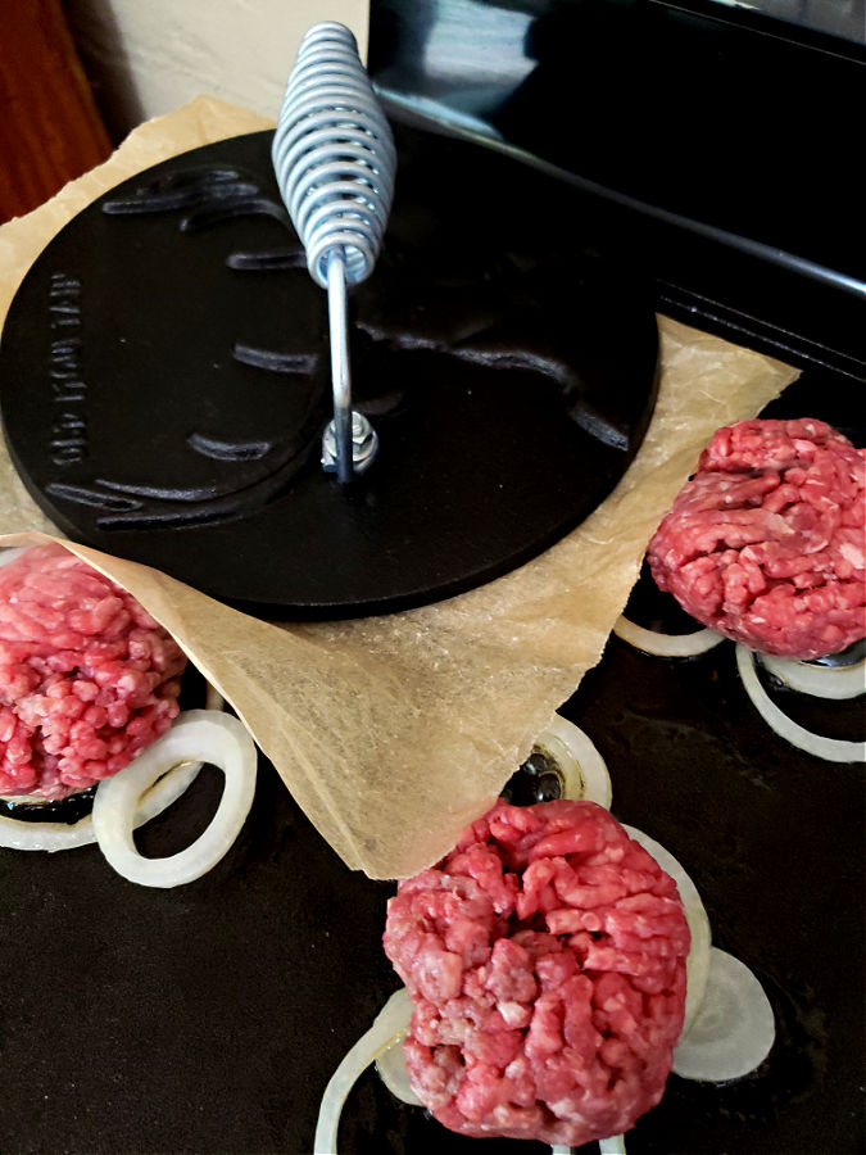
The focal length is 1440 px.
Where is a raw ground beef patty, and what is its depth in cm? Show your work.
Pixel: (540, 975)
Edge pixels: (535, 1137), (545, 804)
Apparent size = sqrt((545 - 535)**2 + (1137 - 804)**2) = 333 px
True size ~ 8.1 cm
Depth = focal length * true size / apparent size = 1440 * 8.1 / 333 = 35.0 cm
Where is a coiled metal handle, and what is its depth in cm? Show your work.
Pixel: (338, 202)
Edge pixels: (326, 21), (349, 479)
Apparent size = sqrt((349 - 326)**2 + (479 - 21)**2) = 459 px
True size ~ 12.2 cm
Depth = focal length * true size / apparent size = 1440 * 12.2 / 459 = 38.3 cm
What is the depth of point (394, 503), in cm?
43.2
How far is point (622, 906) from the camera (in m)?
0.355
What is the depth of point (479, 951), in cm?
35.1
